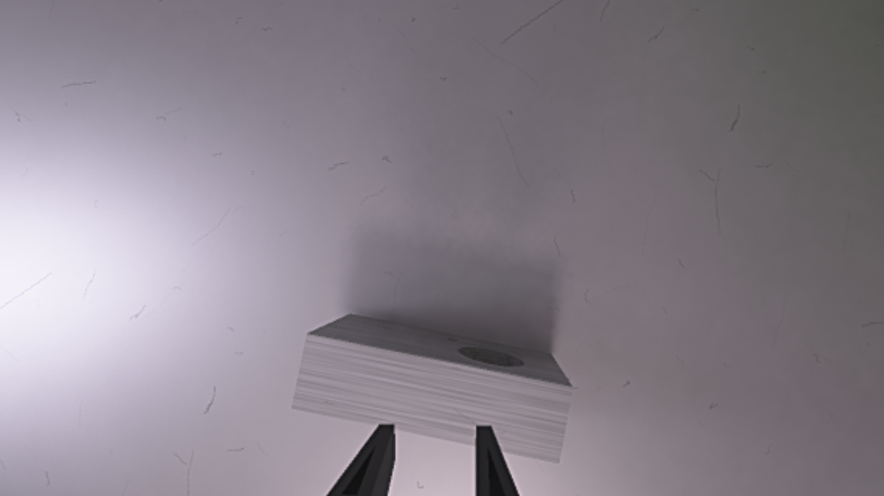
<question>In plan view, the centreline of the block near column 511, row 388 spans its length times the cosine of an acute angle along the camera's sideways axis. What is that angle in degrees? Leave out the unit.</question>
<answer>11</answer>
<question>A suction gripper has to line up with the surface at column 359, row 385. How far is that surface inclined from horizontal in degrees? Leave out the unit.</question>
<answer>0</answer>
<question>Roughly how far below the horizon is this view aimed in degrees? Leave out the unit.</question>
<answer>85</answer>
